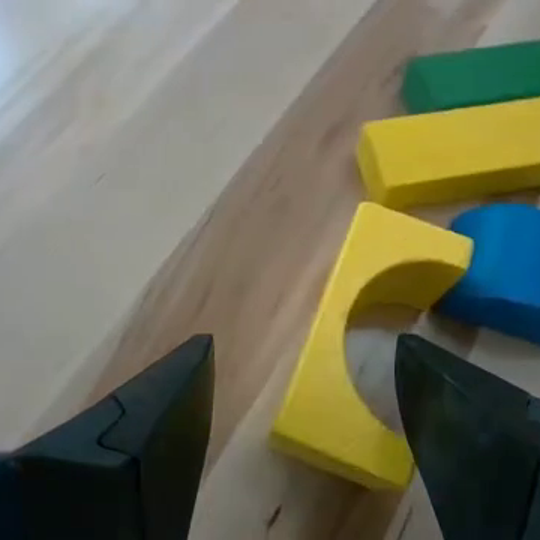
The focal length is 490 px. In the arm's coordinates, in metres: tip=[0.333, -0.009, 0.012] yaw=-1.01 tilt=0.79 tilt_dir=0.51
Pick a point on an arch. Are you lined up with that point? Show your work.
Arch: pixel (329, 401)
Going straight down, the gripper lands at: (310, 359)
Error right in the image: about 0.003 m
Error up in the image: about -0.010 m
Image right, in the arm's axes = (cos(yaw), sin(yaw)) = (cos(-1.01), sin(-1.01)) = (0.532, -0.847)
Image up, in the arm's axes = (-sin(yaw), cos(yaw)) = (0.847, 0.532)
Move = error right * image right + error up * image up = 0.003 * (0.532, -0.847) + (-0.010) * (0.847, 0.532) = (-0.007, -0.008) m
New position = tip + move = (0.333, -0.009) + (-0.007, -0.008) = (0.326, -0.017) m
Length of the move = sqrt((-0.007)^2 + (-0.008)^2) = 0.011 m
Lined up (within 0.02 m)? 0.011 < 0.02, so yes
